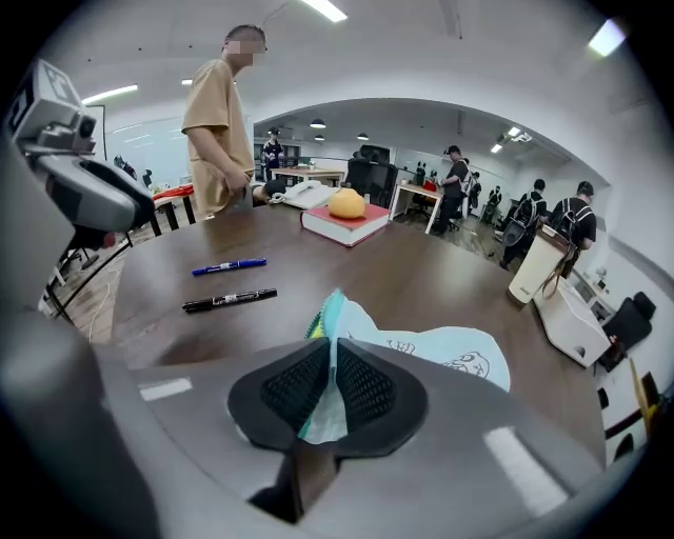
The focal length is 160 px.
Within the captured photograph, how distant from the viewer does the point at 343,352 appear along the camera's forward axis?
3.71 inches

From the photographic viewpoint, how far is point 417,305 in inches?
9.27

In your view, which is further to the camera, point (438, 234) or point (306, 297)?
point (438, 234)

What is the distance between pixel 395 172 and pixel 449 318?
186.1 centimetres

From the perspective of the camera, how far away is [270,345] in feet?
0.529

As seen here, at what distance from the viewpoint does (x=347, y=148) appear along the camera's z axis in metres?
4.622

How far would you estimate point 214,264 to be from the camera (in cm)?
26.4

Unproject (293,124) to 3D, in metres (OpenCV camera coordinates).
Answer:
(-1.448, -4.746, 4.263)

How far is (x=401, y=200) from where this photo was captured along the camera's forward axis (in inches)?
116.49

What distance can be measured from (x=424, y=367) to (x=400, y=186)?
2900 millimetres

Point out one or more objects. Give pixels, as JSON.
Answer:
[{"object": "pouch", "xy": [449, 352]}]

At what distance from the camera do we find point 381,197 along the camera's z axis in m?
1.789

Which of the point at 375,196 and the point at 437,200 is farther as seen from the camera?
the point at 437,200

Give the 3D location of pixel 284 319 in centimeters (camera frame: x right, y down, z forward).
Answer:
(-6.6, 7.2, 19.3)

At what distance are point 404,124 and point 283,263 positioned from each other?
6.223m

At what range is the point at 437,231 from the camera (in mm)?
2869

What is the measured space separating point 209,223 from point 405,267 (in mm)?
583

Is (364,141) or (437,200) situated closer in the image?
(437,200)
